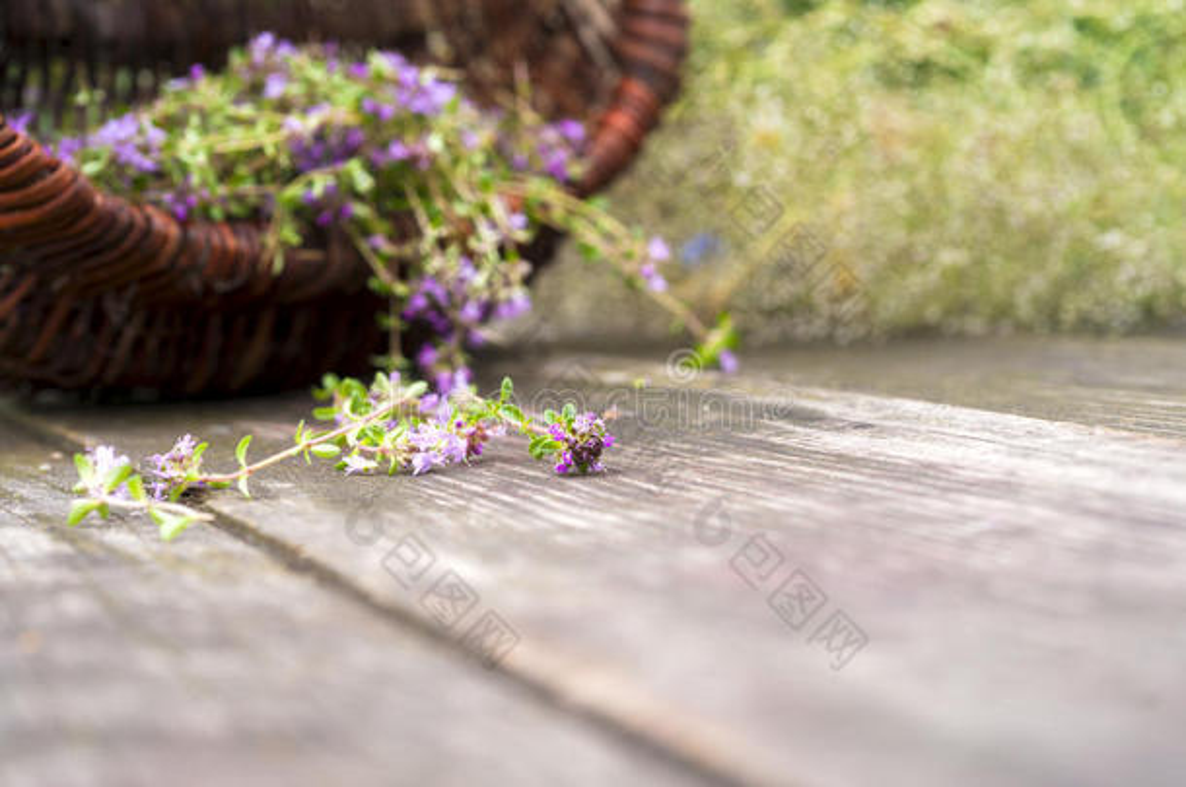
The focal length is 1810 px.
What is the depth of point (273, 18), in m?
0.850
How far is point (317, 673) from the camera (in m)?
0.377
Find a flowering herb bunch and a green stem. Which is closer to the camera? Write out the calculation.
Flowering herb bunch: at (376, 185), depth: about 69.2 cm
Green stem: at (306, 445), depth: about 50.4 cm
Comparison: 50.4 < 69.2
Answer: green stem
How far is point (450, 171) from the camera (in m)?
0.689
